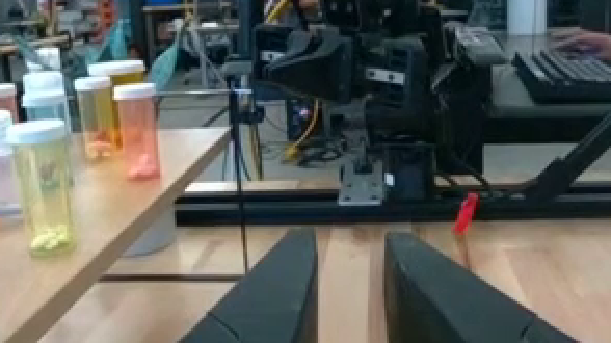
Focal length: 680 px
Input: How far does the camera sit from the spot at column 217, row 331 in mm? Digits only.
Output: 72
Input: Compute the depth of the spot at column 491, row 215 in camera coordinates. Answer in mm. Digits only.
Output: 593
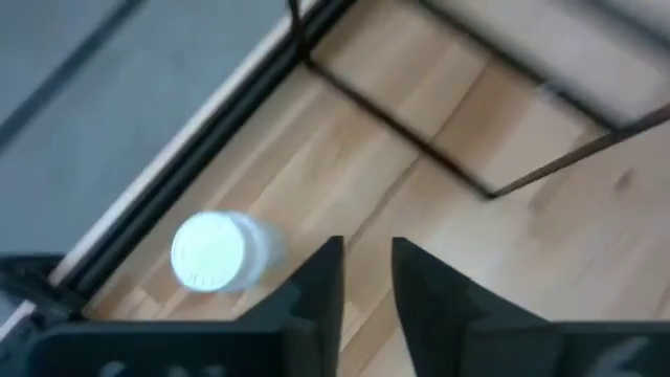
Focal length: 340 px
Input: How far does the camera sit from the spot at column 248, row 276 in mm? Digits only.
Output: 199
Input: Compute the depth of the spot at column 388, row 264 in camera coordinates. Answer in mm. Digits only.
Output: 268
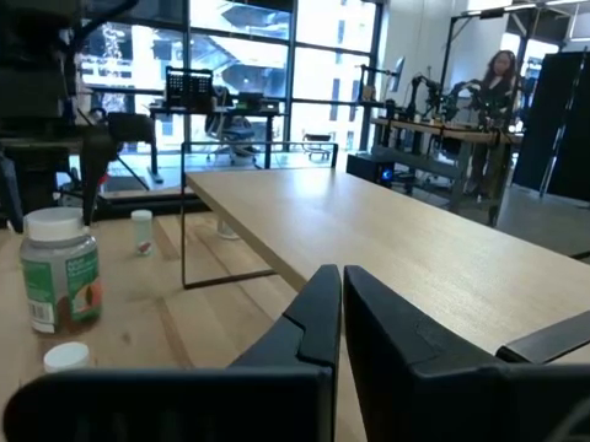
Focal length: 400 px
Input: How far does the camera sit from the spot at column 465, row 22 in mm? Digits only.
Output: 3844
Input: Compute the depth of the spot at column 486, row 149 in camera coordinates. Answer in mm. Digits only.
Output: 3279
